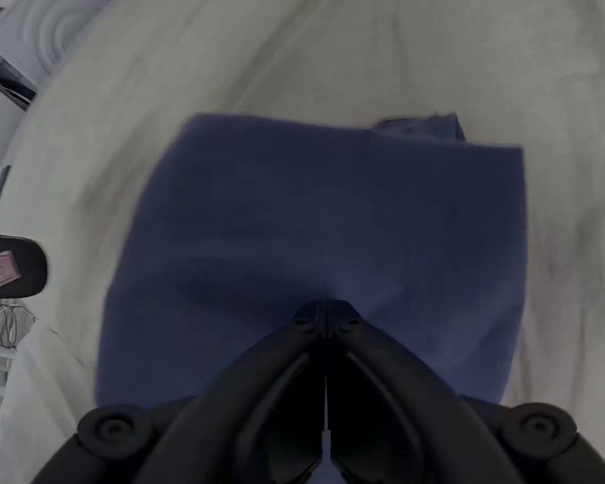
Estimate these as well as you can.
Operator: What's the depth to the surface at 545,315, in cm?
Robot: Its depth is about 12.0 centimeters.
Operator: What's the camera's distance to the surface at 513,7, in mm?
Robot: 159 millimeters.
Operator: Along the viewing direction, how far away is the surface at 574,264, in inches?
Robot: I'd estimate 4.6 inches.
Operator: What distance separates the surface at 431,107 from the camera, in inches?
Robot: 6.8 inches.
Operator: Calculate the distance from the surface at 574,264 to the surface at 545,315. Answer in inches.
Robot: Around 1.2 inches.
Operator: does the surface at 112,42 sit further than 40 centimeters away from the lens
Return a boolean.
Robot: True
